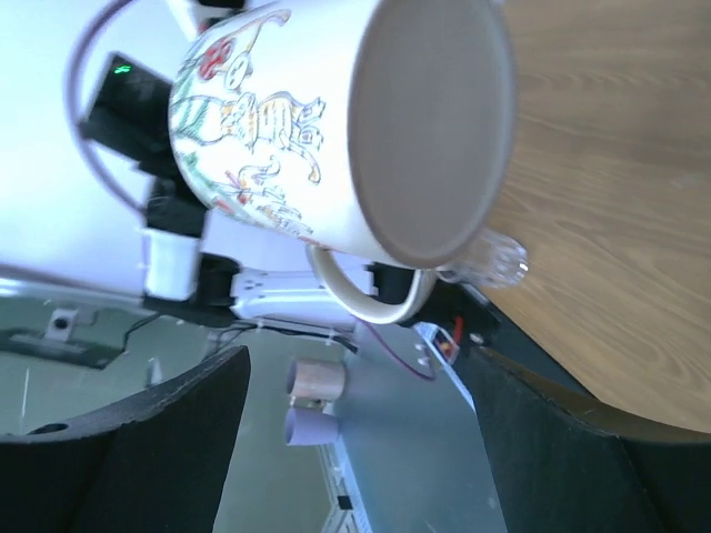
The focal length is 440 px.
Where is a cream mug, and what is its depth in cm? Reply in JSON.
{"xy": [344, 127], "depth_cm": 11.8}
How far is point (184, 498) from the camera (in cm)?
9.6
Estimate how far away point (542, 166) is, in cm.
56.0
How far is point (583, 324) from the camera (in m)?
0.460
